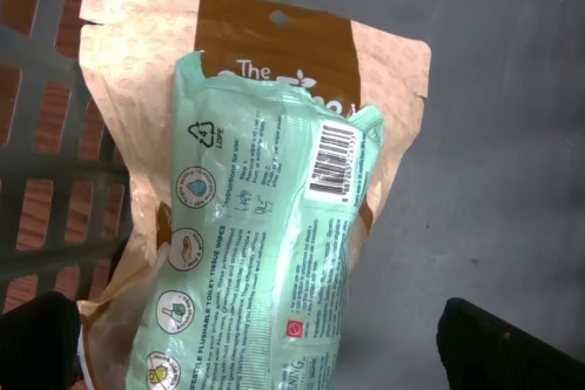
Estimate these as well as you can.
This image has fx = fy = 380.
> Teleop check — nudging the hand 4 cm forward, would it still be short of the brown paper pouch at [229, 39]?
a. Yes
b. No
a. Yes
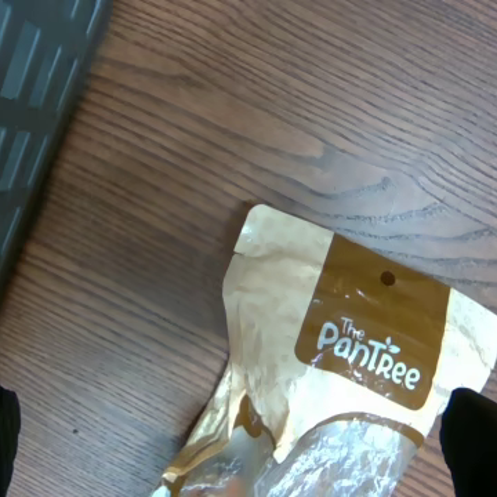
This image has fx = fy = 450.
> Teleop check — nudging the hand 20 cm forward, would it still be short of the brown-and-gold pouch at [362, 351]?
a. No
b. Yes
a. No
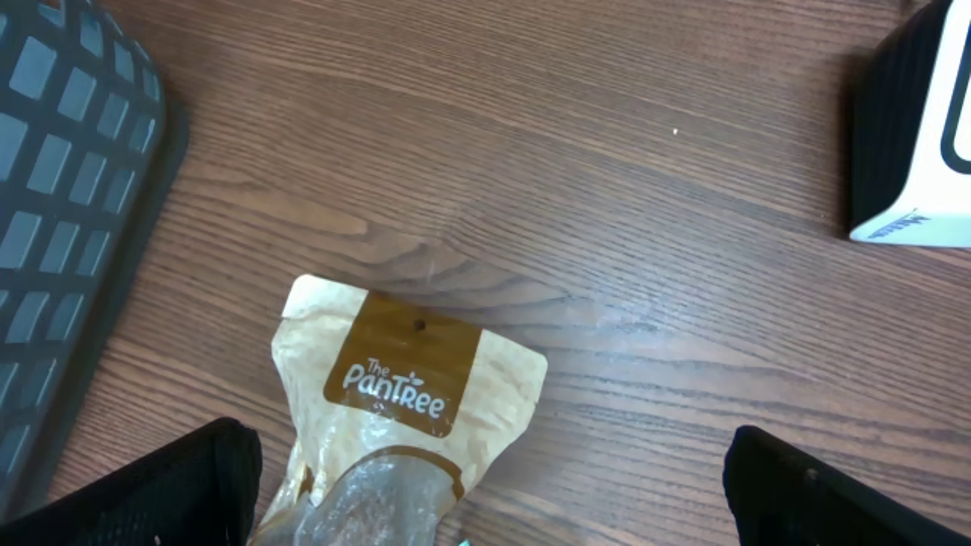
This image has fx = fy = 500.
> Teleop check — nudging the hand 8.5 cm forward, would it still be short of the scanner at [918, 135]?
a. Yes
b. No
a. Yes
